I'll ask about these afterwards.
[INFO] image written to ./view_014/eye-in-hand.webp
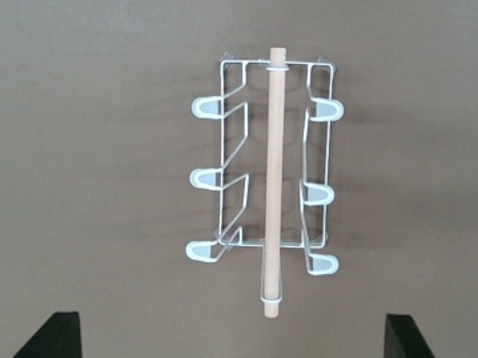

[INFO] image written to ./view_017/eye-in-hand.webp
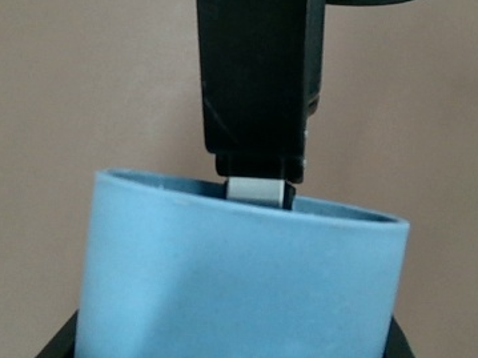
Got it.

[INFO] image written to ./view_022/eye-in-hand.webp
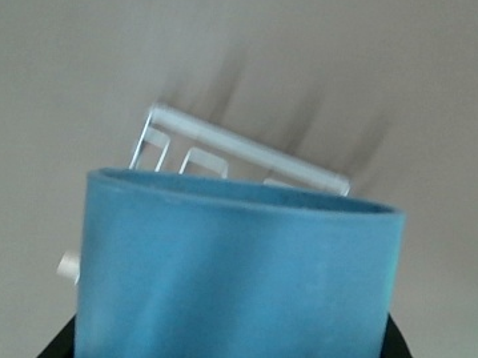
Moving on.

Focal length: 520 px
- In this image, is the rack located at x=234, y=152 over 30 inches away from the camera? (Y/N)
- N
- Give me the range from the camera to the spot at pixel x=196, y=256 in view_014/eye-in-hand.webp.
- 20 inches
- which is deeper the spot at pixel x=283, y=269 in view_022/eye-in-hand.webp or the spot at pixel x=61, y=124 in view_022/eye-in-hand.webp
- The spot at pixel x=61, y=124 in view_022/eye-in-hand.webp
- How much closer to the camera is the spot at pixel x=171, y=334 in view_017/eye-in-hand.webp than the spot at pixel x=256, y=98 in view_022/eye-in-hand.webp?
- 17 inches
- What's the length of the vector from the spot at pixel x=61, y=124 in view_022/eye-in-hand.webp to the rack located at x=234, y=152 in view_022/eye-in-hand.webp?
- 8 inches
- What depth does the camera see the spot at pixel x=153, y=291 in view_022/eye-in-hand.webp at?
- 4 inches
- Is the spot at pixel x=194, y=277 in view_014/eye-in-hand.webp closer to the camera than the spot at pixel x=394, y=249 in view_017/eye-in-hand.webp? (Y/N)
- N
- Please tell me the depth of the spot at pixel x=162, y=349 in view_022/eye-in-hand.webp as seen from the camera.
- 4 inches
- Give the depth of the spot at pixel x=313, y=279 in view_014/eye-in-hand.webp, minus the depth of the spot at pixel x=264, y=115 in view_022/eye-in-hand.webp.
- 6 inches
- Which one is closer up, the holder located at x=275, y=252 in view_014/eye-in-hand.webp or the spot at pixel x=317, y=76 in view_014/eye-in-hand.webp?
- The holder located at x=275, y=252 in view_014/eye-in-hand.webp
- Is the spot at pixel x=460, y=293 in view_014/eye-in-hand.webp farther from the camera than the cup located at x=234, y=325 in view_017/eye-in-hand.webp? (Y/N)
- Y
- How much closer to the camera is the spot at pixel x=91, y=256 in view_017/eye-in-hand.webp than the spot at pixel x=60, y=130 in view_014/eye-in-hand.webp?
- 21 inches
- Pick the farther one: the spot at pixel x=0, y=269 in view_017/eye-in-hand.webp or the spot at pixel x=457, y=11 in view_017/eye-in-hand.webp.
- The spot at pixel x=457, y=11 in view_017/eye-in-hand.webp
